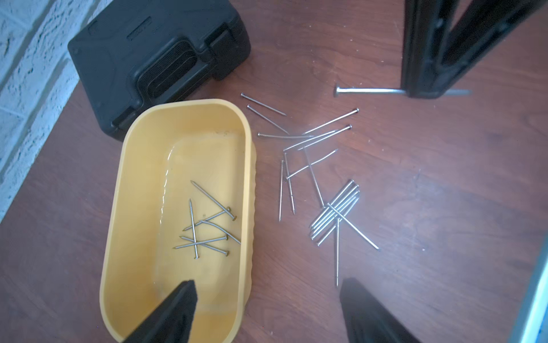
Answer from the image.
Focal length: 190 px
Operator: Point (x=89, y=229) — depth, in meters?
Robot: 0.312 meters
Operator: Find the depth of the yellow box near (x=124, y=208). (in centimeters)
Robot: 22.7 centimeters
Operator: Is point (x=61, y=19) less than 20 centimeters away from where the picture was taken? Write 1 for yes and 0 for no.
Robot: 0
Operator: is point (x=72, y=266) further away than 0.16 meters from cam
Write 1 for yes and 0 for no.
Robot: 1
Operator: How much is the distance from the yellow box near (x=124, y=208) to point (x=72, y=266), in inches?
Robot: 7.7 inches
